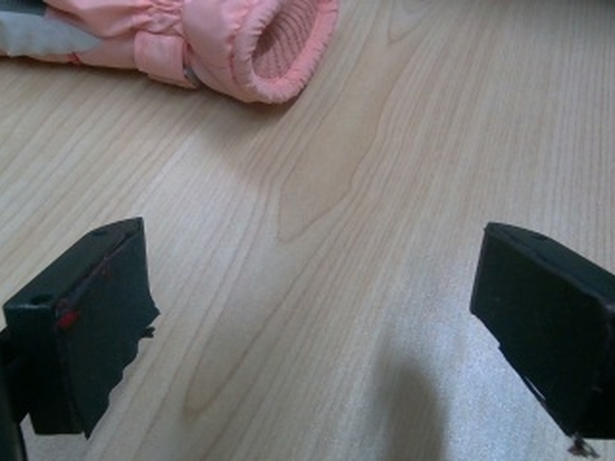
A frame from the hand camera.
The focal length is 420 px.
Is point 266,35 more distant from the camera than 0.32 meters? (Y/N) N
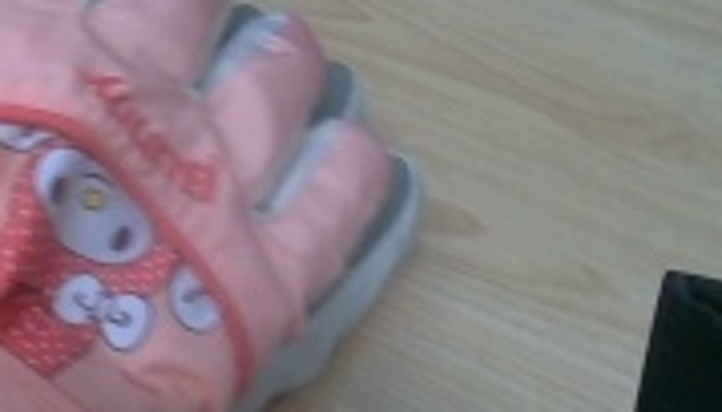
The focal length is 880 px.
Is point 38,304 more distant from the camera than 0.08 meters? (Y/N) Y
